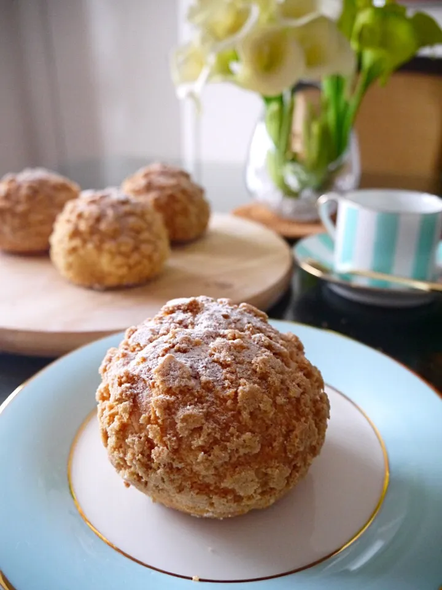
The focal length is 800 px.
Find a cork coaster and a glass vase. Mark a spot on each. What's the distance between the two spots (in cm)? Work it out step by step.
Cork coaster: at (277, 221), depth ≈ 83.9 cm
Glass vase: at (293, 172), depth ≈ 82.2 cm
Difference in the image plane ≈ 5.2 cm
Depth difference = 83.9 − 82.2 = 1.7 cm
Straight-line distance = √(difference in the image plane² + depth difference²) = √(5.2² + 1.7²) = 5.5 cm
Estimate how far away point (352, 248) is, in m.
0.67
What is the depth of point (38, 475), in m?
0.47
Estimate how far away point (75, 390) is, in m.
0.52
